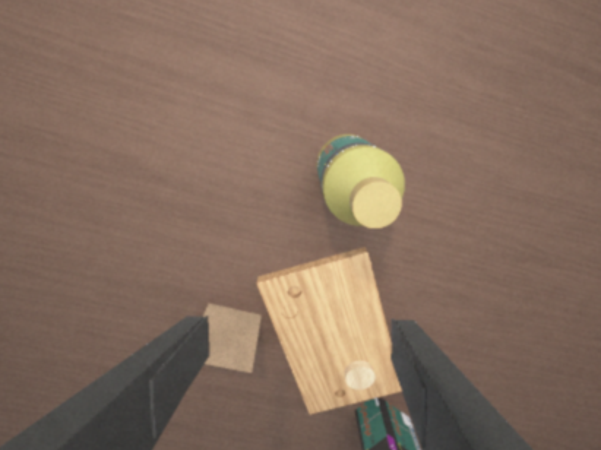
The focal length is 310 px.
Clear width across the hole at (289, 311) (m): 0.019
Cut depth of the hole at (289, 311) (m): 0.003
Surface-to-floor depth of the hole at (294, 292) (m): 0.009
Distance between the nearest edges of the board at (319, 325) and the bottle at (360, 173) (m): 0.065
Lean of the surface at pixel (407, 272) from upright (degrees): 90
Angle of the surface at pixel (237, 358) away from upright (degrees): 0
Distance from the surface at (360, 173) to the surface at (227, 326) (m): 0.231
